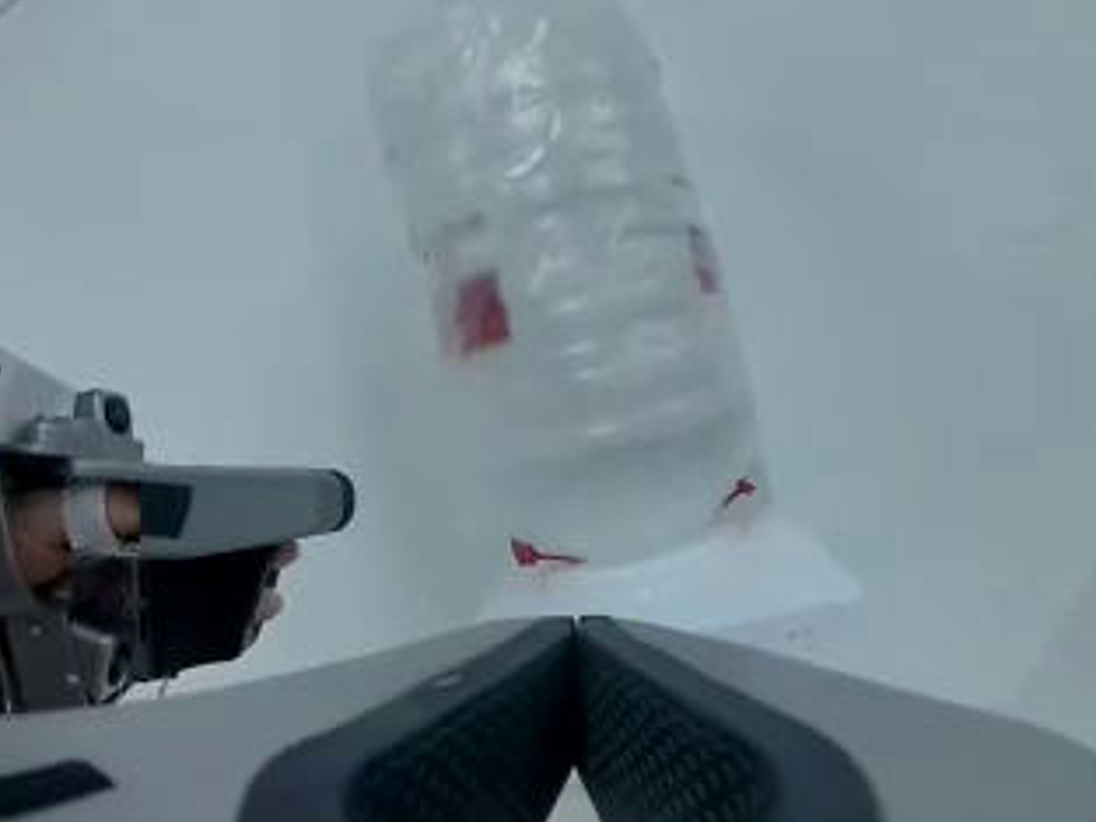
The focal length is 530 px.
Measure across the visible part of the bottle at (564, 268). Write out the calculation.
Actual size ≈ 23.4 cm
Edge pixels: (432, 311), (705, 223)
Size in the image = √((705 − 432)² + (311 − 223)²) = 287 px
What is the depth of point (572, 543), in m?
0.42
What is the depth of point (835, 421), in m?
0.61
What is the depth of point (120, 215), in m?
0.66
